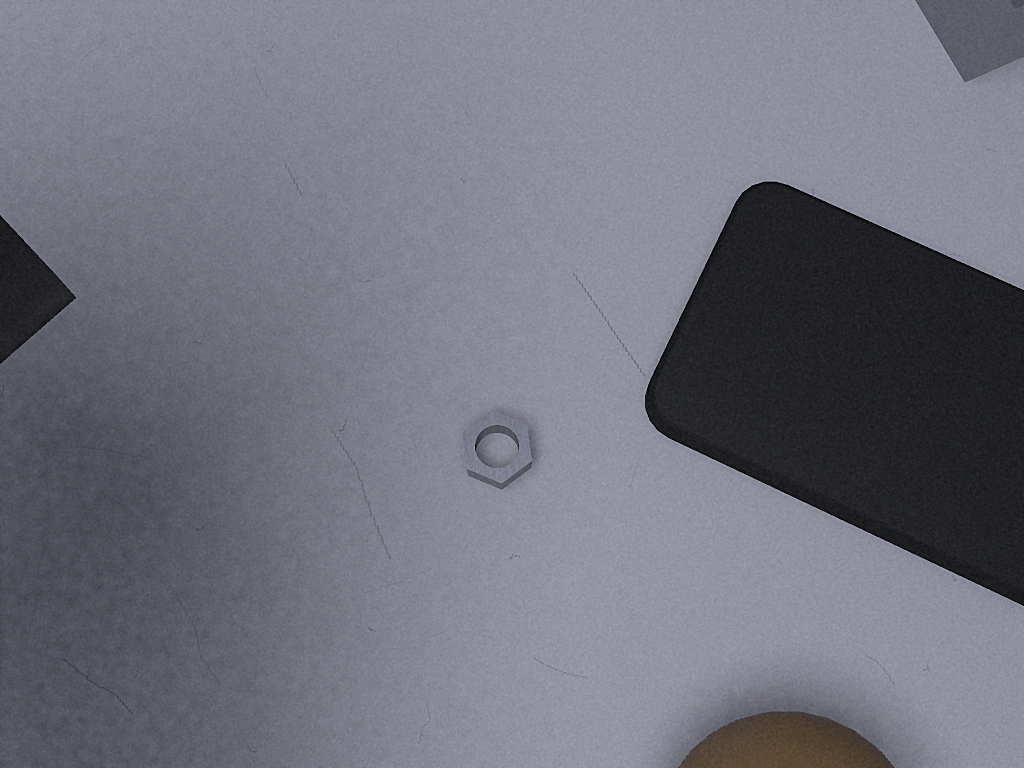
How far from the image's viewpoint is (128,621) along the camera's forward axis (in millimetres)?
338

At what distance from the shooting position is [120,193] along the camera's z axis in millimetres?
367

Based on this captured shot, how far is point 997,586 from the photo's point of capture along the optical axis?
334 millimetres

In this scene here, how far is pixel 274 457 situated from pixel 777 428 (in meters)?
0.12

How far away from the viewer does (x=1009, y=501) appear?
338 millimetres

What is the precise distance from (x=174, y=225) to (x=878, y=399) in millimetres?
186

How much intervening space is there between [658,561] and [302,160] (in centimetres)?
14.1

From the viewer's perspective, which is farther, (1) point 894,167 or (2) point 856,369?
(1) point 894,167

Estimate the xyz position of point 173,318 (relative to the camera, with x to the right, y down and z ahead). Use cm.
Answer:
(-8.7, -1.7, 35.8)

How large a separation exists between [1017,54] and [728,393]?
0.13 meters

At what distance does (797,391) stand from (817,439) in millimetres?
13

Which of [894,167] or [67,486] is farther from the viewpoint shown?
[894,167]

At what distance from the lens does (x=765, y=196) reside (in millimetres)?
359

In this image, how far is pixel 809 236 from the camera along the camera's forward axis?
1.168ft

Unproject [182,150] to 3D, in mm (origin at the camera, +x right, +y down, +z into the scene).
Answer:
(-88, -62, 370)

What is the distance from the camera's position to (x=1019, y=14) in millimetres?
345

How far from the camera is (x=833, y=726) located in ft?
0.96

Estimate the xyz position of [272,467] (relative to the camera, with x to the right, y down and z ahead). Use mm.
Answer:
(-60, 21, 348)

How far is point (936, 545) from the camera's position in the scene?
1.101ft

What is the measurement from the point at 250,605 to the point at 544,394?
0.293 feet
